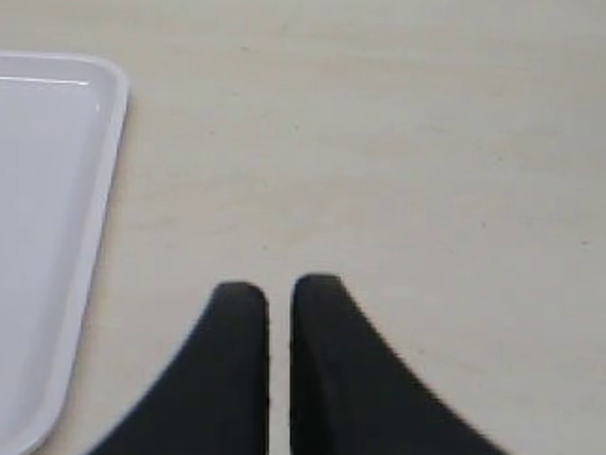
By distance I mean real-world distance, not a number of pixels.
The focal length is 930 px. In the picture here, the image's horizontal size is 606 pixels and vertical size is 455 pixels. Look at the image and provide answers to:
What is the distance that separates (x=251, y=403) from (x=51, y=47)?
47.9 cm

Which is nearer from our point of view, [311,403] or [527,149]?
[311,403]

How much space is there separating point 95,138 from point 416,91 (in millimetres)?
183

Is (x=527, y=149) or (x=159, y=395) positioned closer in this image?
(x=159, y=395)

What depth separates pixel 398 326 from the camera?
1.256 feet

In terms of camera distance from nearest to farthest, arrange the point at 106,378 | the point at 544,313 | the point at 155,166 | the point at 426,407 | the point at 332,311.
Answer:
the point at 426,407 < the point at 332,311 < the point at 106,378 < the point at 544,313 < the point at 155,166

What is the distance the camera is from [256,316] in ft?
0.343

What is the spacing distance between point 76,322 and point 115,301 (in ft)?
0.083

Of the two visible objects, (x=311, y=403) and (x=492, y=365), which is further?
(x=492, y=365)

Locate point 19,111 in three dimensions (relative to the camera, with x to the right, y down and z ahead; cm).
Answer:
(-14.8, -6.0, 47.4)

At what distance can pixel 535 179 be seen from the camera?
1.538 feet

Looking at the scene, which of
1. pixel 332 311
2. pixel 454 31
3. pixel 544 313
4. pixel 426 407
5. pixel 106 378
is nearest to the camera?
pixel 426 407

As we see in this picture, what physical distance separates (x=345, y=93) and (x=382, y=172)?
0.242 feet

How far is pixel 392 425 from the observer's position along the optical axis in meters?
0.081

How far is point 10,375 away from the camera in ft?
1.132

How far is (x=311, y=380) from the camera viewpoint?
94 millimetres

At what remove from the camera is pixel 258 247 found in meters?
0.412

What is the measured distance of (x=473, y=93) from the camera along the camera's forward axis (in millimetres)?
527

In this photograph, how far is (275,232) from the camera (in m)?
0.420

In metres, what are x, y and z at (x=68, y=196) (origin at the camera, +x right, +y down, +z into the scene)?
(-0.109, -0.014, 0.426)

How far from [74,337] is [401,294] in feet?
0.447

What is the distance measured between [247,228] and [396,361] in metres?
0.327

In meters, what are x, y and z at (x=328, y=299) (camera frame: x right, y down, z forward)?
(0.003, 0.008, 0.109)
